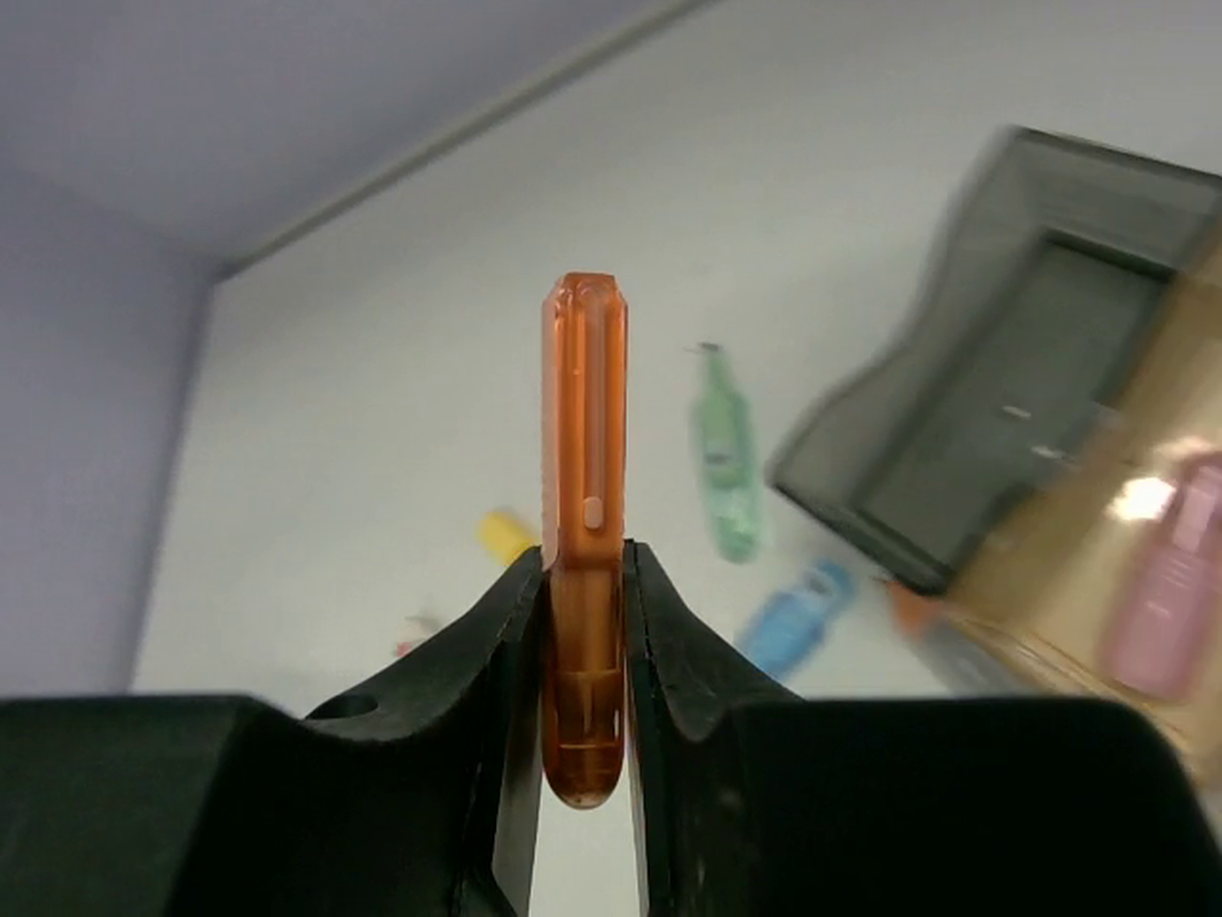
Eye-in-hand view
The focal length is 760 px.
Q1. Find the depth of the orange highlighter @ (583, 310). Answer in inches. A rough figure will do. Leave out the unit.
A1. 5

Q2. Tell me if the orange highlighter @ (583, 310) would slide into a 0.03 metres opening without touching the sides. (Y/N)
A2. Y.

